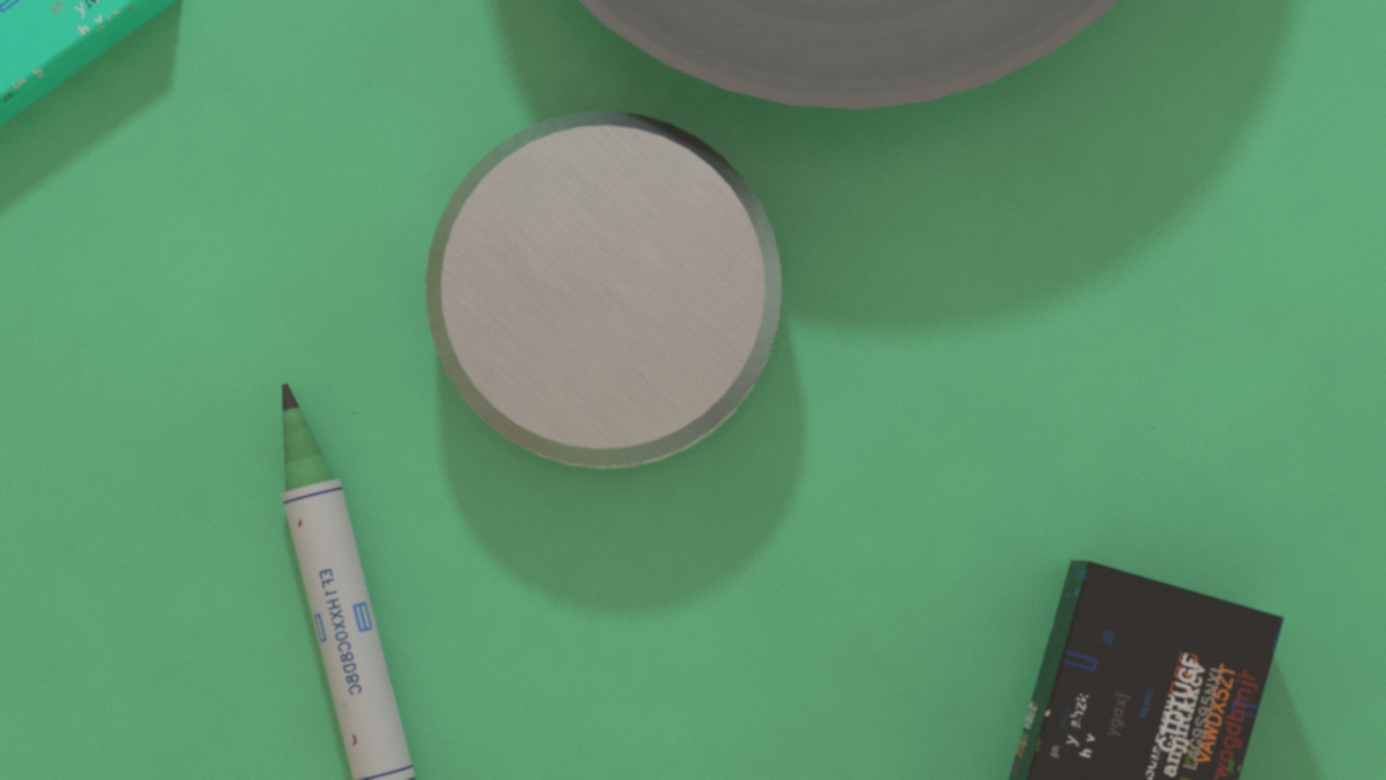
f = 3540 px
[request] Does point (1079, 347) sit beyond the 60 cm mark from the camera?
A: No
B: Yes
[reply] B
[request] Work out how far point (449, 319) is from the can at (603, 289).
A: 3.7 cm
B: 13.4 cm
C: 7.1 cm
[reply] A
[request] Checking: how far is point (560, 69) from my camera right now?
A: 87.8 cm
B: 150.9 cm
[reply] A
